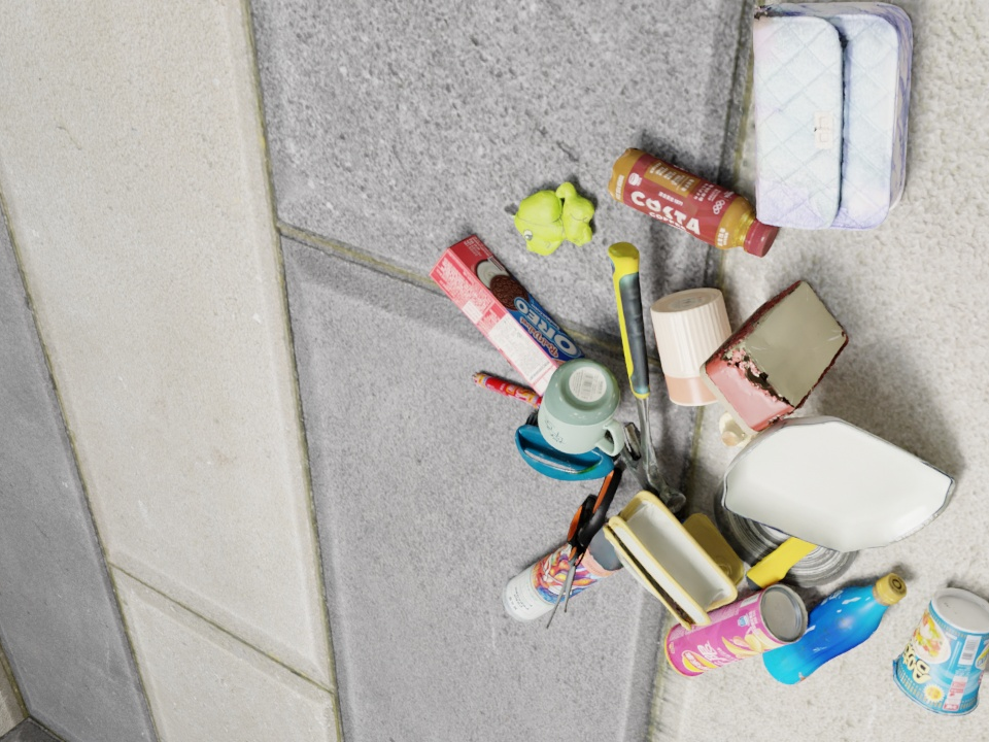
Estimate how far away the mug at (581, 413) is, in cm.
107.9
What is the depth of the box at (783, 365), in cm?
91.3
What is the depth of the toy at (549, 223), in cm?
106.4
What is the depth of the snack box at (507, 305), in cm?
114.7
